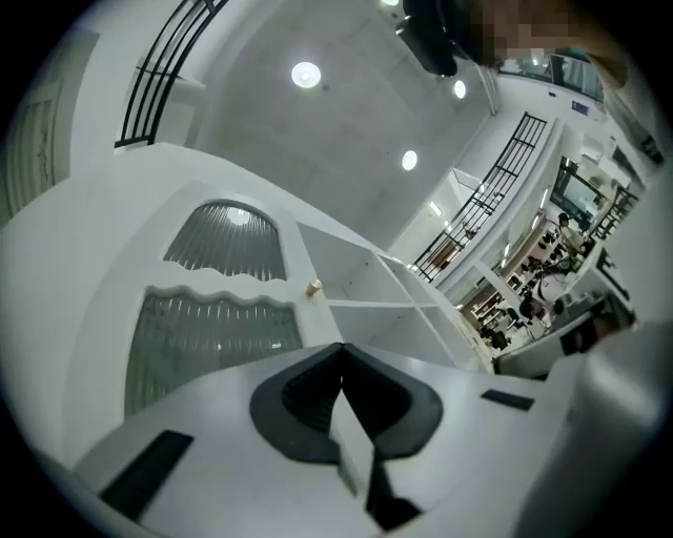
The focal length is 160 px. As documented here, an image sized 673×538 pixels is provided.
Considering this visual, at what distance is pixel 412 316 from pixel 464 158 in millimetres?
6395

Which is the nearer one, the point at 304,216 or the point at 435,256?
the point at 304,216

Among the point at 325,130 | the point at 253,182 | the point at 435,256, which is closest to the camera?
the point at 253,182

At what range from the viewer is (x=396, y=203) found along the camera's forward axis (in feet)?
17.80

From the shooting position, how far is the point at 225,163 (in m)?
1.34

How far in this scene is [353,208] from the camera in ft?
17.82

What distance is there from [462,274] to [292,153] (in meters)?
5.49

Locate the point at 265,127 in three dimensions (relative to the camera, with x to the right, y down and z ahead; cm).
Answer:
(-176.3, -340.9, 291.6)

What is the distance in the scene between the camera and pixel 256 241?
280 mm

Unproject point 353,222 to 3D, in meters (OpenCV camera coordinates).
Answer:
(0.582, -1.721, 5.835)

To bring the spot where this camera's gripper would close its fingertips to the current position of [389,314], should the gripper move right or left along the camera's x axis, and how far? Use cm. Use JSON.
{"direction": "right", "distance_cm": 14.5}

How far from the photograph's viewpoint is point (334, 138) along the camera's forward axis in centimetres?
363.3

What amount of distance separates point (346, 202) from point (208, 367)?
220.65 inches

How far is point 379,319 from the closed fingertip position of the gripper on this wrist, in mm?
369

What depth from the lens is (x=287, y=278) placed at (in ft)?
0.82

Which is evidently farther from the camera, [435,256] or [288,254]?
[435,256]

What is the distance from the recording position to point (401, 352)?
0.51 meters

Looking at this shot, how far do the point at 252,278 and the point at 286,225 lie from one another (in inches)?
8.45

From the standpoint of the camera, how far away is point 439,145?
4.13 m

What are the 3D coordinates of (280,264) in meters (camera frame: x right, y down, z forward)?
(-0.102, -0.006, 0.271)

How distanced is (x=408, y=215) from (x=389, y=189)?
1195 mm

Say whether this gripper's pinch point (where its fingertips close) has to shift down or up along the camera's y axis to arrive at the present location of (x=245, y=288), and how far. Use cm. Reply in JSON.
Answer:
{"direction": "up", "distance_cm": 2.7}

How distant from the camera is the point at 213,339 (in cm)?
12.8

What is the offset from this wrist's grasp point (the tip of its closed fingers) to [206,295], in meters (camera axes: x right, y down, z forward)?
(-0.157, -0.022, 0.039)

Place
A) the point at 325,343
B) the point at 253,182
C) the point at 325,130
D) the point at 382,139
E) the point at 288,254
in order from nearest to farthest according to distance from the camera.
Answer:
the point at 325,343 < the point at 288,254 < the point at 253,182 < the point at 325,130 < the point at 382,139

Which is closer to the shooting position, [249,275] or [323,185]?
[249,275]

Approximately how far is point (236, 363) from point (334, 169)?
516.0 cm
